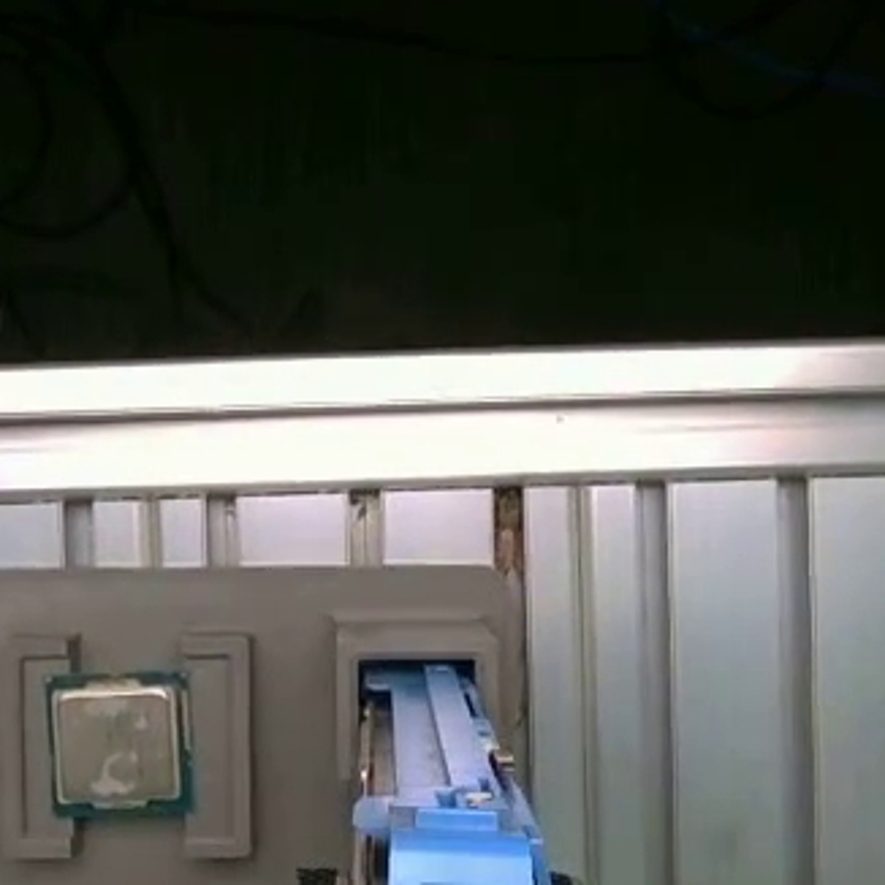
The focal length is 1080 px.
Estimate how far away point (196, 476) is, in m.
0.300
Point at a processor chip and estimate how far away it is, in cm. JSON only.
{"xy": [120, 758], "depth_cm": 28.0}
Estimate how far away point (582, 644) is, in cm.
30.3
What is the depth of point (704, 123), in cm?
113.7
